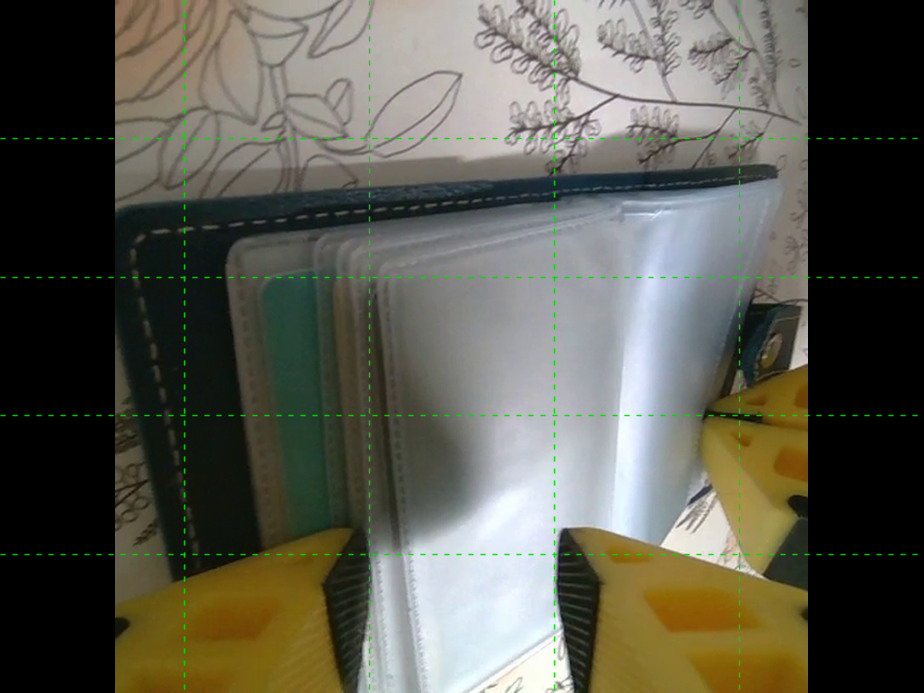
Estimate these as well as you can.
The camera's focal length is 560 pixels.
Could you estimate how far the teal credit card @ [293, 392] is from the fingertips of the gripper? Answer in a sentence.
Measured at the fingertips, my distance to the teal credit card @ [293, 392] is 39 mm.
